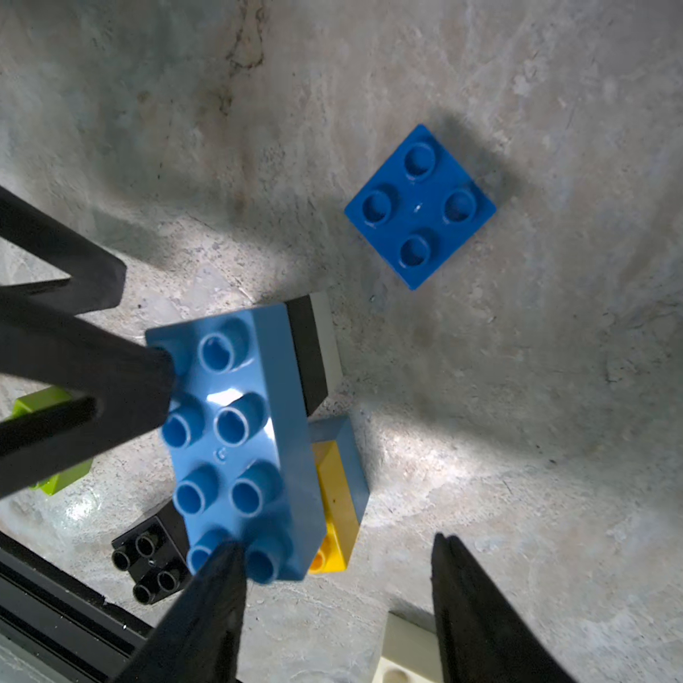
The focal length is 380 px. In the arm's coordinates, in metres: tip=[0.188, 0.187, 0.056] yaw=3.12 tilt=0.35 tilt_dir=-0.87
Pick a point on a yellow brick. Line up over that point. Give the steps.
Yellow brick: at (342, 525)
Going straight down, the gripper lands at: (364, 460)
Offset right in the image ~ -0.003 m
Offset up in the image ~ -0.009 m
Image right, in the arm's axes = (cos(yaw), sin(yaw)) = (cos(3.12), sin(3.12)) = (-1.000, 0.022)
Image up, in the arm's axes = (-sin(yaw), cos(yaw)) = (-0.022, -1.000)
Move = offset right * image right + offset up * image up = -0.003 * (-1.000, 0.022) + (-0.009) * (-0.022, -1.000) = (0.003, 0.009) m
Goal = tip + move = (0.188, 0.187) + (0.003, 0.009) = (0.191, 0.196) m
Length of the move = sqrt(0.003**2 + 0.009**2) = 0.009 m
Lined up to begin with (within 0.02 m)? 0.009 < 0.02, so yes
